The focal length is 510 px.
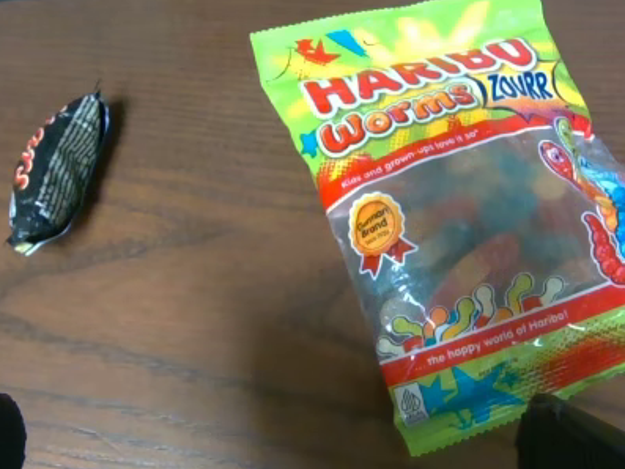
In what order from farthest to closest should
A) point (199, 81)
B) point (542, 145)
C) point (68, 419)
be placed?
point (199, 81), point (542, 145), point (68, 419)

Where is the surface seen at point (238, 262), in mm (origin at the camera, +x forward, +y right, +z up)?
(218, -32, -12)

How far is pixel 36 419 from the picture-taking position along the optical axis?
0.188 m

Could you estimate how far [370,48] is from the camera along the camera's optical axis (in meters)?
0.240

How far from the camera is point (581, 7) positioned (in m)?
0.284

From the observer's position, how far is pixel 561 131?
0.218 m

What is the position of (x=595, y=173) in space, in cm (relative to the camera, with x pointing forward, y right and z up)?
(21.3, 11.2, 2.4)

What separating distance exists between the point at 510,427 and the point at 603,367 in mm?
39

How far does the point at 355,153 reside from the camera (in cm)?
20.8

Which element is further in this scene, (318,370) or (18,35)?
(18,35)

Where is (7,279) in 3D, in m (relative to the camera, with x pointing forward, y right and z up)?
(0.210, -0.133, -0.019)

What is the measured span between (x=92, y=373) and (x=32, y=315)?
38mm

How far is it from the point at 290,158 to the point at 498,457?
5.88 inches

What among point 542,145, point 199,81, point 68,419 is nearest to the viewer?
point 68,419

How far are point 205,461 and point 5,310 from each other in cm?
10.6

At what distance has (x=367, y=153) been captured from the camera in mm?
207

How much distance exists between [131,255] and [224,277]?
42 mm

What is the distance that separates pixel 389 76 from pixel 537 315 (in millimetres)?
116

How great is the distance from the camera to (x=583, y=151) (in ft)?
0.725

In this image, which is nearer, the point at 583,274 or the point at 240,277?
the point at 583,274

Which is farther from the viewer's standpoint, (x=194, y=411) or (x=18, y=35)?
(x=18, y=35)

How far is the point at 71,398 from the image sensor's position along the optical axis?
0.628 feet

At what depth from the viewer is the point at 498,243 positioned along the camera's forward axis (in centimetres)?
19.4
